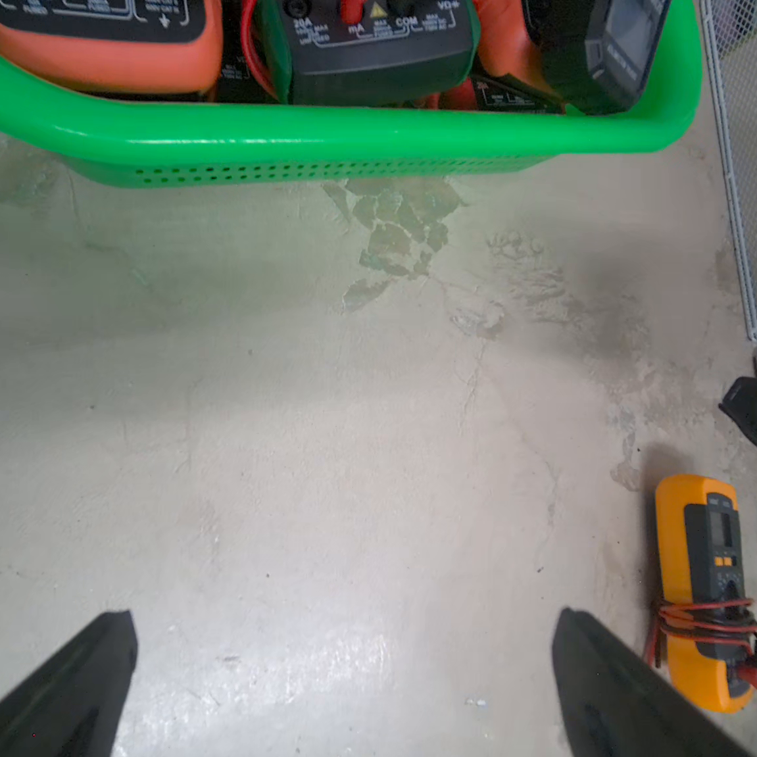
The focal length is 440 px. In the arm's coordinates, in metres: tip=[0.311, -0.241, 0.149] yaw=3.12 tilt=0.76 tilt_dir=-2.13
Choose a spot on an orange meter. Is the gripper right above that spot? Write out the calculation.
Orange meter: pixel (93, 45)
Going straight down, the gripper lands at: (234, 541)
Error right in the picture ≈ -0.064 m
Error up in the picture ≈ 0.154 m
Picture right, in the arm's axes = (cos(yaw), sin(yaw)) = (cos(3.12), sin(3.12)) = (-1.000, 0.022)
Picture up, in the arm's axes = (-sin(yaw), cos(yaw)) = (-0.022, -1.000)
Move = error right * picture right + error up * picture up = -0.064 * (-1.000, 0.022) + 0.154 * (-0.022, -1.000) = (0.061, -0.155) m
Goal = tip + move = (0.311, -0.241) + (0.061, -0.155) = (0.372, -0.396) m
Length of the move = sqrt(0.061^2 + (-0.155)^2) = 0.167 m
Lined up (within 0.02 m)? 0.167 >= 0.02, so no
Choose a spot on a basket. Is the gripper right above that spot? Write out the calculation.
Basket: pixel (132, 143)
Going straight down, the gripper lands at: (234, 541)
Error right in the picture ≈ -0.051 m
Error up in the picture ≈ 0.116 m
Picture right, in the arm's axes = (cos(yaw), sin(yaw)) = (cos(3.12), sin(3.12)) = (-1.000, 0.022)
Picture up, in the arm's axes = (-sin(yaw), cos(yaw)) = (-0.022, -1.000)
Move = error right * picture right + error up * picture up = -0.051 * (-1.000, 0.022) + 0.116 * (-0.022, -1.000) = (0.048, -0.117) m
Goal = tip + move = (0.311, -0.241) + (0.048, -0.117) = (0.359, -0.358) m
Length of the move = sqrt(0.048^2 + (-0.117)^2) = 0.126 m
Lined up (within 0.02 m)? 0.126 >= 0.02, so no
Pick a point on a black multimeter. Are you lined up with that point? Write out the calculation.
Black multimeter: pixel (597, 39)
Going straight down, the gripper lands at: (234, 541)
Error right in the picture ≈ 0.116 m
Error up in the picture ≈ 0.194 m
Picture right, in the arm's axes = (cos(yaw), sin(yaw)) = (cos(3.12), sin(3.12)) = (-1.000, 0.022)
Picture up, in the arm's axes = (-sin(yaw), cos(yaw)) = (-0.022, -1.000)
Move = error right * picture right + error up * picture up = 0.116 * (-1.000, 0.022) + 0.194 * (-0.022, -1.000) = (-0.120, -0.191) m
Goal = tip + move = (0.311, -0.241) + (-0.120, -0.191) = (0.191, -0.432) m
Length of the move = sqrt((-0.120)^2 + (-0.191)^2) = 0.226 m
Lined up (within 0.02 m)? 0.226 >= 0.02, so no
